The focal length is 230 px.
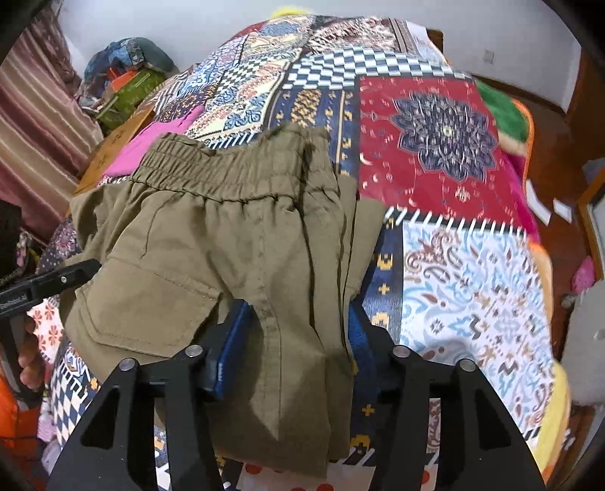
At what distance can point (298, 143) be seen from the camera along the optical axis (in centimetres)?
16.3

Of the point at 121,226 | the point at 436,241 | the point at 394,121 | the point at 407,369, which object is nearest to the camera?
the point at 407,369

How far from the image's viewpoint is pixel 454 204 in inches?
5.98

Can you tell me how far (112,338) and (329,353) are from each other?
0.441 ft

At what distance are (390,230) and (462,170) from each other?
0.102 m

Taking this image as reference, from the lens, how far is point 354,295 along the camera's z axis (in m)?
0.124

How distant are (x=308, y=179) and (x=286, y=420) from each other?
0.481 feet

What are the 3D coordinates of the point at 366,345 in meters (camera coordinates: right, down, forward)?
(0.027, 0.036, 0.081)

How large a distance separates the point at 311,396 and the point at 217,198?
141 millimetres

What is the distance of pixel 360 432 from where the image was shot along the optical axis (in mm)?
92

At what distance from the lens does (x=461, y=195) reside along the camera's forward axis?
0.502ft

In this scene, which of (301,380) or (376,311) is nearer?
(301,380)

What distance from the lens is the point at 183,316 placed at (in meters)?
0.115

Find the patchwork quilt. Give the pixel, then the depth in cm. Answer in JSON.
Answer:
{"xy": [435, 151], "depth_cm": 17.2}

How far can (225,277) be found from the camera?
13.2 cm

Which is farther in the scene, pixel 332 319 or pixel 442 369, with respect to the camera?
pixel 332 319

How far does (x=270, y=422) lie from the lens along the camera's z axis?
0.284 ft

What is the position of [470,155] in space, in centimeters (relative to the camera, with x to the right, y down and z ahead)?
(16.6, -9.0, 16.3)
